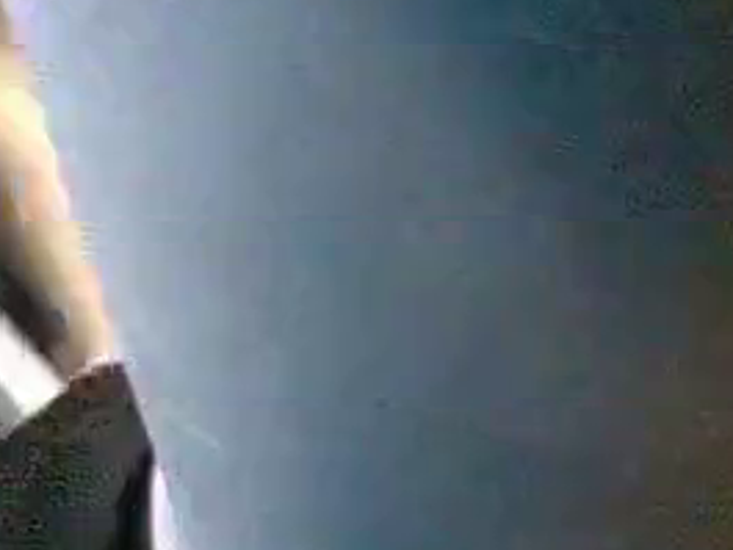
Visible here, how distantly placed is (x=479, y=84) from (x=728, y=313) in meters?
0.02

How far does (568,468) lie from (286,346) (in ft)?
0.05

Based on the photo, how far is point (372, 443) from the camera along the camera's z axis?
0.05 m

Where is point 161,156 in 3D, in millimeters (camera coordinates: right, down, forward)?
(-9, -5, 49)

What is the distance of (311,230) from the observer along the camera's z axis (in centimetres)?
4.7

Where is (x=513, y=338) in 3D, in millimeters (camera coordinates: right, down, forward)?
(6, 3, 48)

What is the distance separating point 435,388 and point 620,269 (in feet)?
0.03

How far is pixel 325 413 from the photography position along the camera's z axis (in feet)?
0.17

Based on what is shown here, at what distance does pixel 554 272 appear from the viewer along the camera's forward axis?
46 mm

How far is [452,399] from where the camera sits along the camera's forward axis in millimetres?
51

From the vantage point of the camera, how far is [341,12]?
4.1cm

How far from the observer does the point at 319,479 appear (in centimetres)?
5.6

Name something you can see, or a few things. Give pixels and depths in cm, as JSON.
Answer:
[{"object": "leaning leg", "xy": [435, 203], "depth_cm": 4.5}]

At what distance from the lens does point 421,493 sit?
5.5cm
